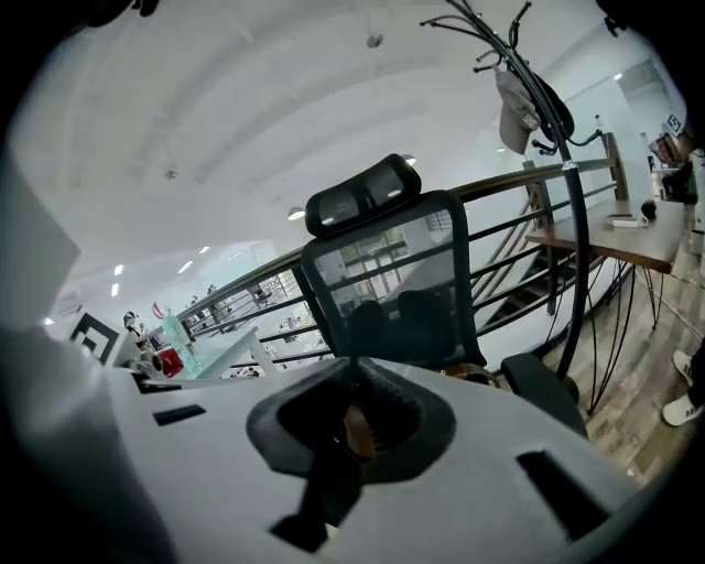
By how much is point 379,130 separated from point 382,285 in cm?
440.5

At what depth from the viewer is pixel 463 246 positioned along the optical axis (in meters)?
0.37

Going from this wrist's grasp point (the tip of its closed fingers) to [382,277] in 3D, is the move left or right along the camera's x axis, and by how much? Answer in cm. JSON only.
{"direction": "right", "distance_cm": 9.1}

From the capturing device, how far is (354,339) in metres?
0.52

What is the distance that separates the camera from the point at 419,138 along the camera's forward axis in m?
3.23

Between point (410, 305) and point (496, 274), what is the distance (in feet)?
8.27

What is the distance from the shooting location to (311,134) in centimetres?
292.7

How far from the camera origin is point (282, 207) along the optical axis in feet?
15.03

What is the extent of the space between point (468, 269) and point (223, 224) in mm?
5953

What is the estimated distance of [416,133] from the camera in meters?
3.14

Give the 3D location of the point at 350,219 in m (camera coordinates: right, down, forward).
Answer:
(-0.008, -0.178, 0.493)

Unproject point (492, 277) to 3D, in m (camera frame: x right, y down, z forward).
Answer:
(2.048, -0.008, 2.022)

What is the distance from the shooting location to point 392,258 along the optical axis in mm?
458

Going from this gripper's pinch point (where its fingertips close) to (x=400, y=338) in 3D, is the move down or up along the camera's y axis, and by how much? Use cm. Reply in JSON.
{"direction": "down", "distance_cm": 12.7}

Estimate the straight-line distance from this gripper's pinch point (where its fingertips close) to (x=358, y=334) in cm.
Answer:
42.2

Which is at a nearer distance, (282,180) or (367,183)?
(367,183)

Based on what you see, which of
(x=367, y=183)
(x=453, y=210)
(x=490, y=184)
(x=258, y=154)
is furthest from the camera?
(x=258, y=154)

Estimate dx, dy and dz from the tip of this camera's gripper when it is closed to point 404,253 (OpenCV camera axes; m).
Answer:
(0.148, -0.119, 0.337)

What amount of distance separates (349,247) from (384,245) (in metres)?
0.11

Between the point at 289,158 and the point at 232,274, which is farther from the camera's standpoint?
the point at 232,274

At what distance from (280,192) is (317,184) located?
1.08 m

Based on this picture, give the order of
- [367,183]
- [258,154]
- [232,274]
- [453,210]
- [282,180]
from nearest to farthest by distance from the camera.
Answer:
[453,210] < [367,183] < [258,154] < [282,180] < [232,274]

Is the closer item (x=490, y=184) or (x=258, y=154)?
(x=490, y=184)

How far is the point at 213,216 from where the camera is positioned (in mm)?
3734

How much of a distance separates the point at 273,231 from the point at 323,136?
344.4 centimetres

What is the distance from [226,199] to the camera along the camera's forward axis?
3592 millimetres

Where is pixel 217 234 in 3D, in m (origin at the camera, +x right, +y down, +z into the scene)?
(-4.227, -1.355, 4.226)
